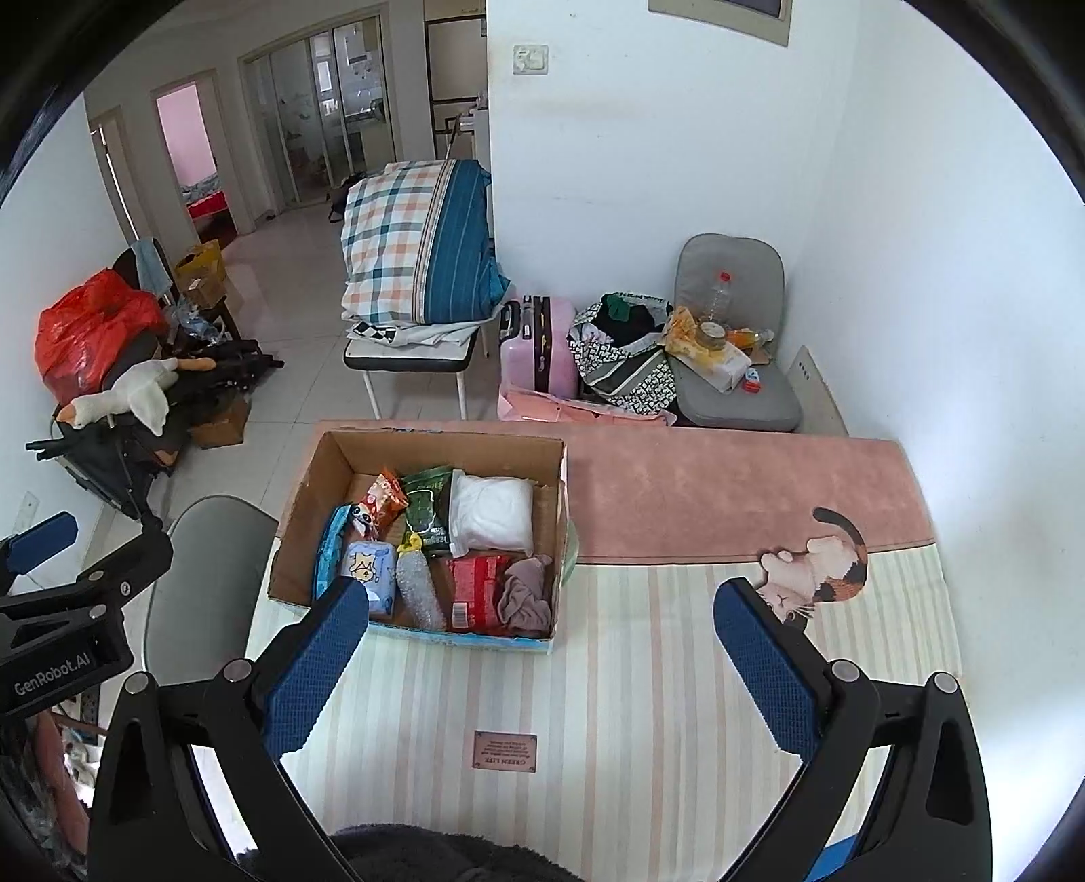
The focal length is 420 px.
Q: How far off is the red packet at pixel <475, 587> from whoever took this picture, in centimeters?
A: The camera is 47.9 cm from the red packet at pixel <475, 587>.
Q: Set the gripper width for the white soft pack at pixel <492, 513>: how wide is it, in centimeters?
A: About 10.8 cm across.
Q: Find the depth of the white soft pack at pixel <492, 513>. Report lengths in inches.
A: Somewhere near 20.3 in.
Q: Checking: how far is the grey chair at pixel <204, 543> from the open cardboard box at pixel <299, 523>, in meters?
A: Looks like 0.181 m.
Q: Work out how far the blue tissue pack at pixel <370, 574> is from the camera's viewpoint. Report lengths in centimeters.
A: Its depth is about 49.3 cm.
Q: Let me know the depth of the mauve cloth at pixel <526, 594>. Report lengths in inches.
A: About 18.1 in from the camera.
